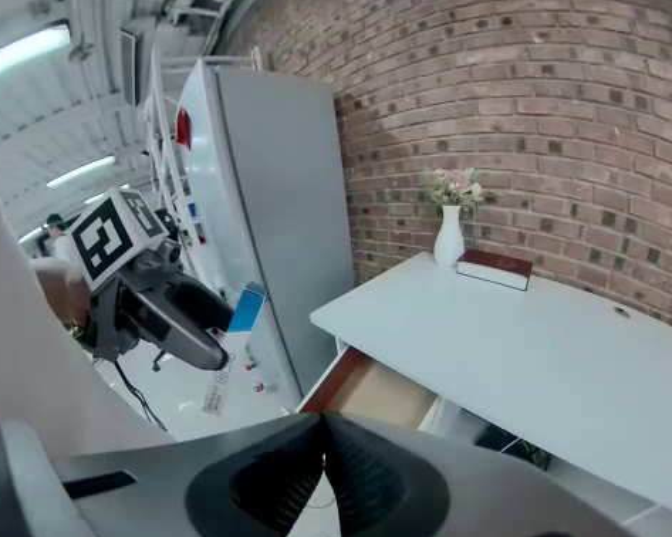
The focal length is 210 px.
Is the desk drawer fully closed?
No, it's open
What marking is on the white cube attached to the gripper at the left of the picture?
It has black-and-white square marker patterns on its faces.
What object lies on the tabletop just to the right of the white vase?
A book
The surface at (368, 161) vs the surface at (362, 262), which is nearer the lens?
The surface at (368, 161).
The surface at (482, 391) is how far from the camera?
About 27 cm.
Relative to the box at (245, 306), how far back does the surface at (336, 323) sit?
About 32 cm.
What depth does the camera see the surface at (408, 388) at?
About 53 cm.
